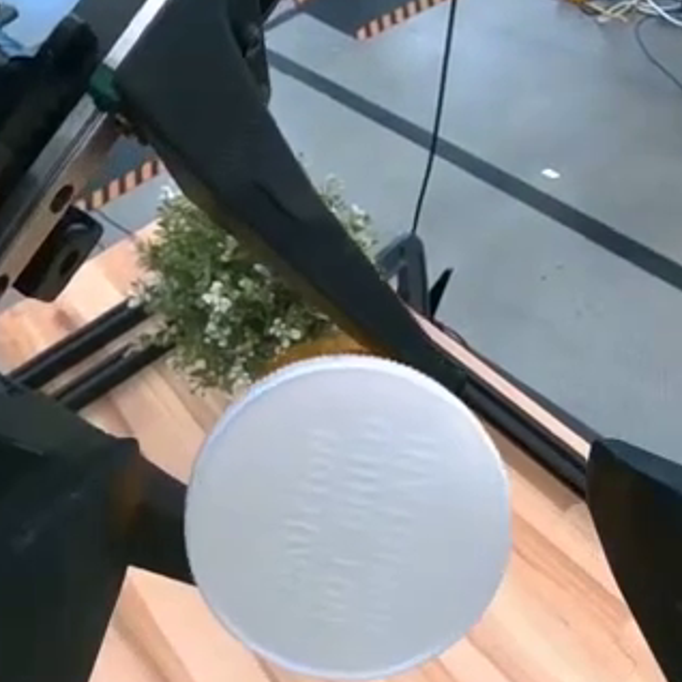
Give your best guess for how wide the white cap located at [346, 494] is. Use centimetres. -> around 4.5 centimetres
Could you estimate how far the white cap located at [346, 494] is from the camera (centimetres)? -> around 9.8 centimetres
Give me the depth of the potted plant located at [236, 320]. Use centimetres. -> around 46.5 centimetres
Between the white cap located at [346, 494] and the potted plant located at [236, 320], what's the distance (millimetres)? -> around 373 millimetres
